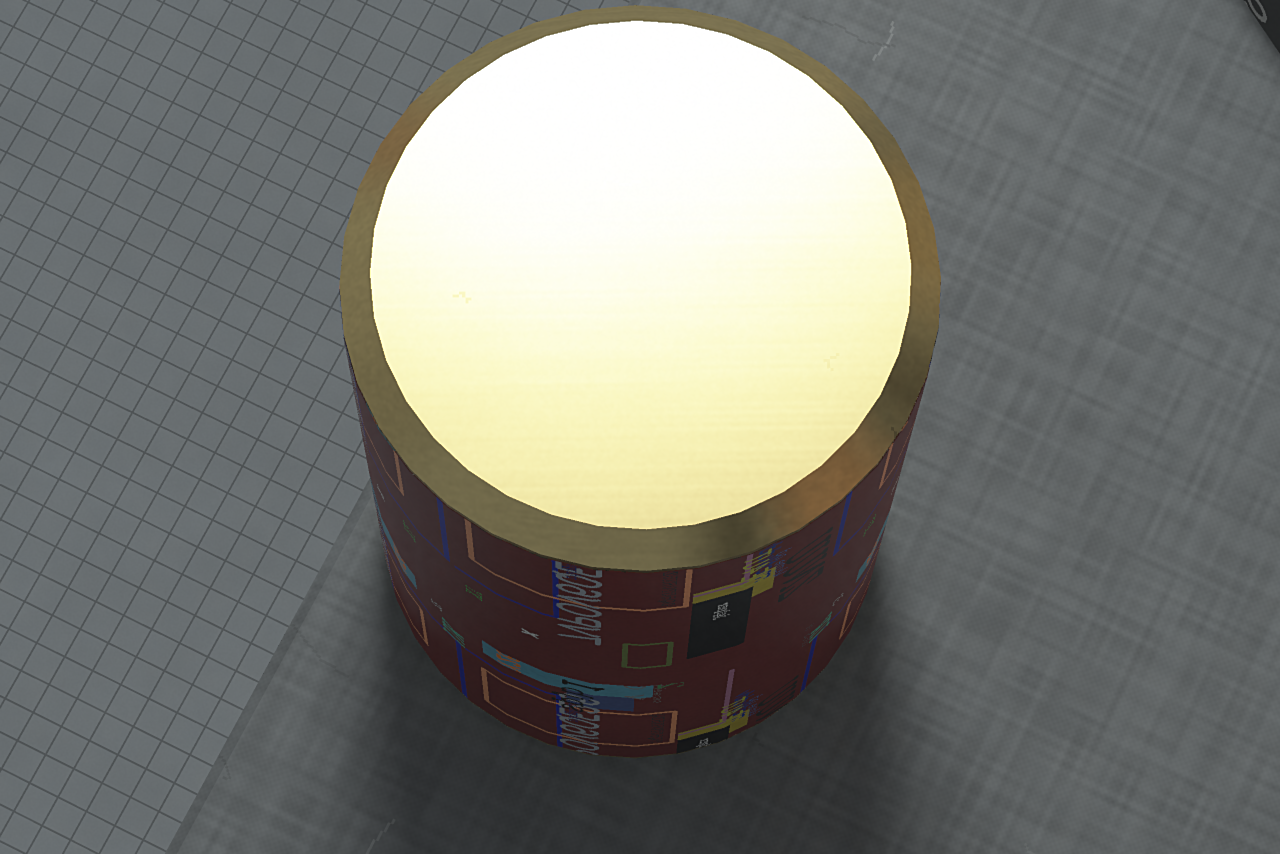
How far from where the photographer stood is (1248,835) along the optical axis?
536mm

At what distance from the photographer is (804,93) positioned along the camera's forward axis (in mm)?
452

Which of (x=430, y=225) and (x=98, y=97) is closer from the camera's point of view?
(x=430, y=225)

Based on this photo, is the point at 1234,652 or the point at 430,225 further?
the point at 1234,652

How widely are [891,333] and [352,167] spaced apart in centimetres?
91.9

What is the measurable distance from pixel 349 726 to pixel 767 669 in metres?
0.07

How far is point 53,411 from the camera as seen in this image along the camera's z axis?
4.321 feet

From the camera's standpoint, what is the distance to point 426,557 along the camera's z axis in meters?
0.48

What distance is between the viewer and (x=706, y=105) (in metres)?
0.45

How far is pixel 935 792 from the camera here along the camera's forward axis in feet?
1.76

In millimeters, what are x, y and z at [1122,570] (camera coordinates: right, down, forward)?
(73, 22, 549)

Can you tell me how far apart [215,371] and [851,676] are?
0.80 m

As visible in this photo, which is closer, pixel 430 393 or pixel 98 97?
pixel 430 393

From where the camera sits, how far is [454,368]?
44.1 cm

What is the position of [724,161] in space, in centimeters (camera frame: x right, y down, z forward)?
(1.0, -3.3, 44.9)

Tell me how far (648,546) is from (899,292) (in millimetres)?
44

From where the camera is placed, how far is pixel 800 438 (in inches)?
17.27
